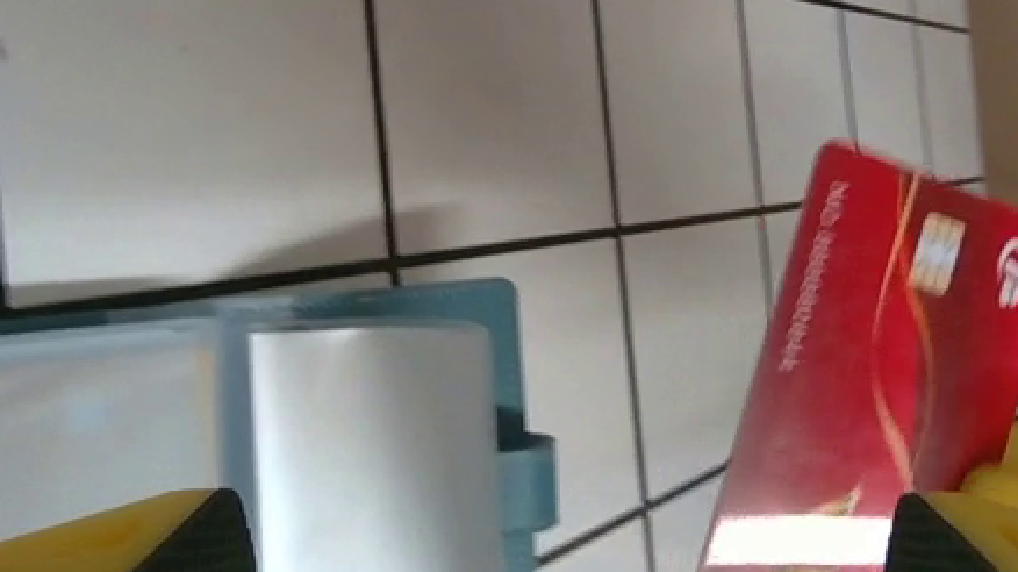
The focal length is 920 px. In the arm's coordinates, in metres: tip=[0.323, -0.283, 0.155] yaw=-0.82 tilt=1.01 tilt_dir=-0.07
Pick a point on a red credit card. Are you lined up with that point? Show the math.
Red credit card: at (875, 447)
Going straight down, the gripper lands at: (54, 439)
Error right in the picture: about 0.063 m
Error up in the picture: about 0.004 m
Picture right, in the arm's axes = (cos(yaw), sin(yaw)) = (cos(-0.82), sin(-0.82)) = (0.682, -0.731)
Picture up, in the arm's axes = (-sin(yaw), cos(yaw)) = (0.731, 0.682)
Move = error right * picture right + error up * picture up = 0.063 * (0.682, -0.731) + 0.004 * (0.731, 0.682) = (0.046, -0.043) m
New position = tip + move = (0.323, -0.283) + (0.046, -0.043) = (0.369, -0.326) m
Distance to move = sqrt(0.046^2 + (-0.043)^2) = 0.063 m
Lined up (within 0.02 m)? 0.063 >= 0.02, so no
